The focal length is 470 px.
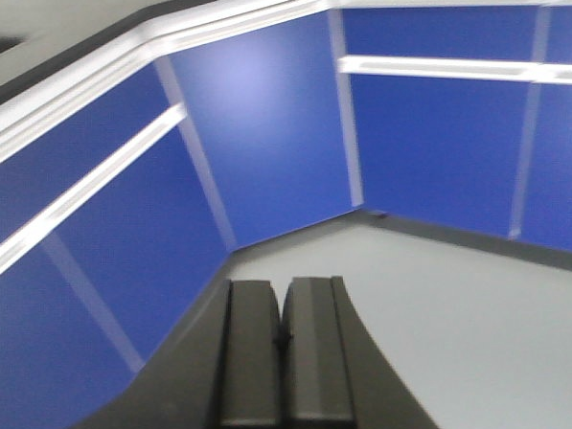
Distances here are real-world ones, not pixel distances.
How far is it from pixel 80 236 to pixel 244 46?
19.78 inches

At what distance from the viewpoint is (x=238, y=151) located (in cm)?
113.3

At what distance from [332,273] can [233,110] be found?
50.9 cm

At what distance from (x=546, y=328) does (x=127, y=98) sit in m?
0.995

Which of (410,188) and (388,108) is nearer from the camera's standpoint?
(388,108)

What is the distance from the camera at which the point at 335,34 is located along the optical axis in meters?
1.019

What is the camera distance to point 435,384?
1009mm

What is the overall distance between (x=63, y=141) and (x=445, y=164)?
815 millimetres

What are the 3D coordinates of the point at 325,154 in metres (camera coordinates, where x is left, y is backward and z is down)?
(-0.101, -1.203, -0.153)

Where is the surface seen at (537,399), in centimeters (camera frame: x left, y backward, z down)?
(-48.7, -94.7, 35.9)

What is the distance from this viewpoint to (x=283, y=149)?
1.163 metres

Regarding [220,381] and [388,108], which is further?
[388,108]

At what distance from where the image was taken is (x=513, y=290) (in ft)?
3.692

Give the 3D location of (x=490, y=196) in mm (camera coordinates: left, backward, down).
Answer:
(-477, -1113, -42)

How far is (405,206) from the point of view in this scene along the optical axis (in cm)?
126.3

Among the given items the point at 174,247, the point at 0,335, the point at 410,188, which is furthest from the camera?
the point at 410,188

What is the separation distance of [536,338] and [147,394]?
1.131 m

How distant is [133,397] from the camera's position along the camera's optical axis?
0.075 m

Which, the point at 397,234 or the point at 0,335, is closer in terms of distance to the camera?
the point at 0,335

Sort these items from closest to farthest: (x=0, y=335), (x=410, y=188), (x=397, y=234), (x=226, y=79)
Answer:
(x=0, y=335) < (x=226, y=79) < (x=410, y=188) < (x=397, y=234)

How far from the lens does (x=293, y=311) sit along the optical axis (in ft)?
0.339

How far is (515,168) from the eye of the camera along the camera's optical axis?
1029 mm

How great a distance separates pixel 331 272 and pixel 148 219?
517mm
